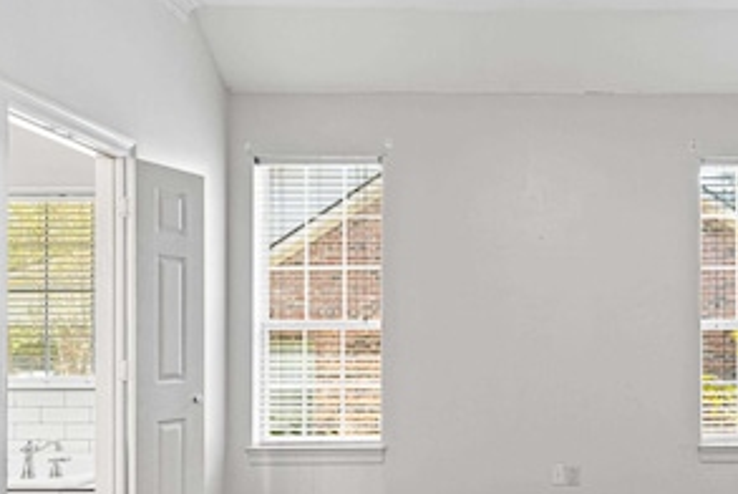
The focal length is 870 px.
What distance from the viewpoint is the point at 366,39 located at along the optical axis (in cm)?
524

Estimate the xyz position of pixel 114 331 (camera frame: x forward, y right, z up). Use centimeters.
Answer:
(432, -114, -41)

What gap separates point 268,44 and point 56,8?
161cm

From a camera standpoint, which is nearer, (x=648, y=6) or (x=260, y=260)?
(x=648, y=6)

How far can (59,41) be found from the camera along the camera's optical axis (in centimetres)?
392

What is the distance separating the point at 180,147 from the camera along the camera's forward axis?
5020 mm

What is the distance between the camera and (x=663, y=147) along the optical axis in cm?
524

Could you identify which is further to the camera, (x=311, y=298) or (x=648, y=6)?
(x=311, y=298)

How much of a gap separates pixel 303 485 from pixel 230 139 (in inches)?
85.0

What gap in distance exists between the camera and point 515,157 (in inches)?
212

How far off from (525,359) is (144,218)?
228cm

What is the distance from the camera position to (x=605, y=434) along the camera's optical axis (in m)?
5.12

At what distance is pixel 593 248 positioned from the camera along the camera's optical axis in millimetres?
5251

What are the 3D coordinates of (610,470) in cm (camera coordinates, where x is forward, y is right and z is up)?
(509, 147, -136)

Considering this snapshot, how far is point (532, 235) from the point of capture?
5.32m

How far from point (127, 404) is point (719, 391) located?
11.0 feet

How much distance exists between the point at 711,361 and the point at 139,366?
3266 millimetres

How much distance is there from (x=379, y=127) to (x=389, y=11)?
0.75 m

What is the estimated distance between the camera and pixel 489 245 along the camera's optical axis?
17.6 ft

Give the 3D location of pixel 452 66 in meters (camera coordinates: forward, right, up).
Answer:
(5.32, 0.51, 1.06)
